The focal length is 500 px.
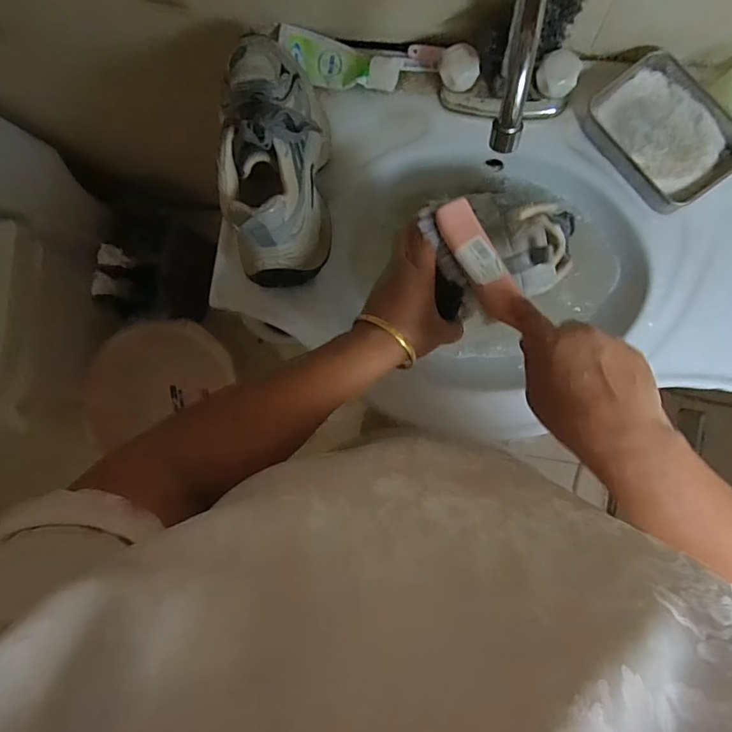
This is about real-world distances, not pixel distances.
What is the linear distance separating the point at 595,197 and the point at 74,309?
3.319ft

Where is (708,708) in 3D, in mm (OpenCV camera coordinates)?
(105, 105, 153)

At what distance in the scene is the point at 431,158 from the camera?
581mm

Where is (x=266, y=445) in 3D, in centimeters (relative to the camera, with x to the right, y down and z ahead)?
(-6.7, 5.3, 33.7)

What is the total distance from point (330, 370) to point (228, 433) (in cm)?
9.4

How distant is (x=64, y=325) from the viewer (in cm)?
104.8

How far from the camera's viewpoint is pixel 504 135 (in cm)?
38.1

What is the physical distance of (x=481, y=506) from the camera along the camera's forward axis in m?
0.24

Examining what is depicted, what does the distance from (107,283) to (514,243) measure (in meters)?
0.99

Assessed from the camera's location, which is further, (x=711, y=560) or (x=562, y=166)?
(x=562, y=166)

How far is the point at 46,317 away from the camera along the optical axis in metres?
1.01

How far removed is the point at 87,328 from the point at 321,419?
932mm

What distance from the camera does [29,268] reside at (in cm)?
96.6

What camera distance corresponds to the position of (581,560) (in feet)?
0.66

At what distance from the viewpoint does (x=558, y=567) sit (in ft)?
0.65

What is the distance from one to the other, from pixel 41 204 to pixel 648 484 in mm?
1097

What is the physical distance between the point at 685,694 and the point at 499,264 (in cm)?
32.1

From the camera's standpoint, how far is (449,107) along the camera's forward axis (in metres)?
0.57

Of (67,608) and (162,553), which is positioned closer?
(67,608)

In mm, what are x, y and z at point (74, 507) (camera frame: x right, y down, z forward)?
(-134, 65, 230)

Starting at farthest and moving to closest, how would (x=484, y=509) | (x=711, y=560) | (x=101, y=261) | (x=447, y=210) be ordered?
(x=101, y=261), (x=447, y=210), (x=711, y=560), (x=484, y=509)

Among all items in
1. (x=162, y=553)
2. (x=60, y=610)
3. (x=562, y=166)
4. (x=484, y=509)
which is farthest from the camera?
(x=562, y=166)

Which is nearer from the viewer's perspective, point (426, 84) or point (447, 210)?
point (447, 210)
